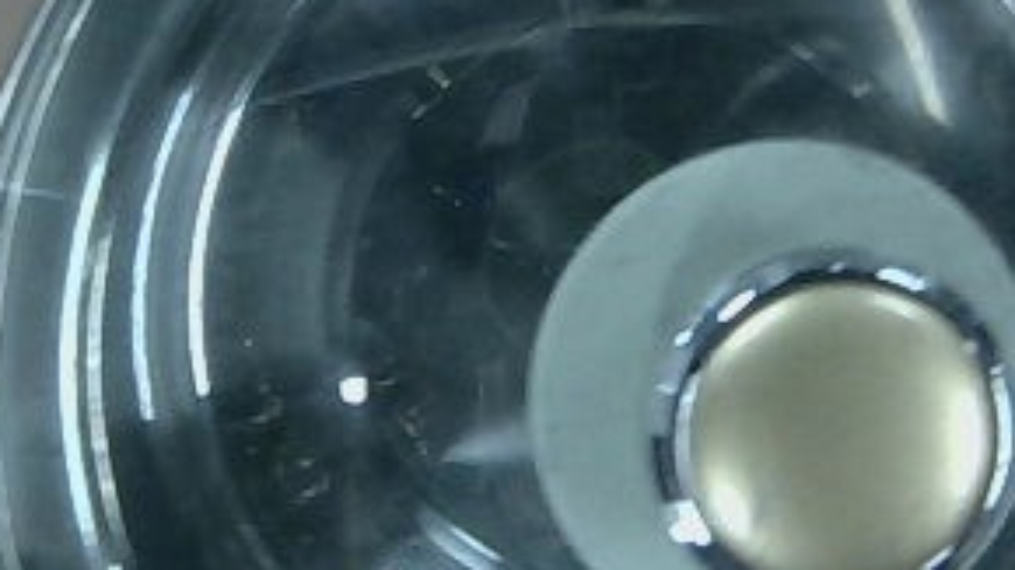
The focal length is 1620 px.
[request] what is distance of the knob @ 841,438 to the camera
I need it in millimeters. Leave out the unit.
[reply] 192
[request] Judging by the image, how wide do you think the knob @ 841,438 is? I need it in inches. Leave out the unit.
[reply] 1.4
